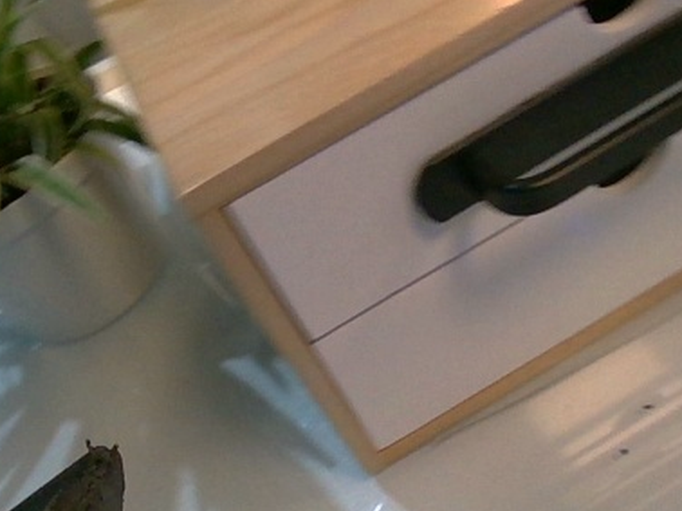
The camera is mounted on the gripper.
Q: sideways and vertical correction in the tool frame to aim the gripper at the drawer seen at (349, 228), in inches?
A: Move 0.3in left and 1.3in down.
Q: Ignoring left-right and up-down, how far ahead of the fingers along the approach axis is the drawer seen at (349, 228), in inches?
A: The drawer seen at (349, 228) is 6.9in ahead.
